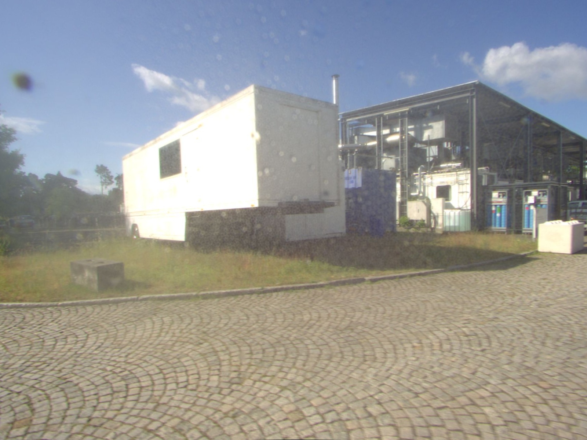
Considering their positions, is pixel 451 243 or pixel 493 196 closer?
pixel 451 243

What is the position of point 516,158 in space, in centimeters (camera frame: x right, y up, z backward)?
(1743, 457, -2813)

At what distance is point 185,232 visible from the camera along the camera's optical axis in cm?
1063

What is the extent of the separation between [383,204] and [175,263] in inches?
392

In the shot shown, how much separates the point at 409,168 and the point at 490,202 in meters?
5.08

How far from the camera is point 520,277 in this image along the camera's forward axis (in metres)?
7.06

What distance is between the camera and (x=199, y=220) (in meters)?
11.1

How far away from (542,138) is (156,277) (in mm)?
35774

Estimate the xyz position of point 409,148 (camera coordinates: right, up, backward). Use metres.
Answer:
(6.74, 4.00, -20.94)

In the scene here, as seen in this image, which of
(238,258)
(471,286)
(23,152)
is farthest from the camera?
(23,152)

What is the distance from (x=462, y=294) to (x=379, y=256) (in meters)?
3.37

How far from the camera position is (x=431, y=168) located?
65.2 ft

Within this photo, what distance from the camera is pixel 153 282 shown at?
22.6 feet

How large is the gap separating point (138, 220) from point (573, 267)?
1401 centimetres

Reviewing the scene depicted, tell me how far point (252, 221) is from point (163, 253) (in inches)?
124

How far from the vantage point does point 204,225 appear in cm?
1197

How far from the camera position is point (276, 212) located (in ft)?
26.3

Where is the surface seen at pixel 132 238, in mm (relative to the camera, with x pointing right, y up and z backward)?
(-6450, -698, -14488)

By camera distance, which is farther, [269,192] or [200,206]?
[200,206]

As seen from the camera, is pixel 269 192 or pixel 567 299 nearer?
pixel 567 299

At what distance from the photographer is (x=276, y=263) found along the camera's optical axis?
784cm

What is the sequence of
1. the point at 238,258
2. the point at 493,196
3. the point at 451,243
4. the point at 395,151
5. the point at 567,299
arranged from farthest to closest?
1. the point at 395,151
2. the point at 493,196
3. the point at 451,243
4. the point at 238,258
5. the point at 567,299

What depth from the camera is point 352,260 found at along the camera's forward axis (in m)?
8.36
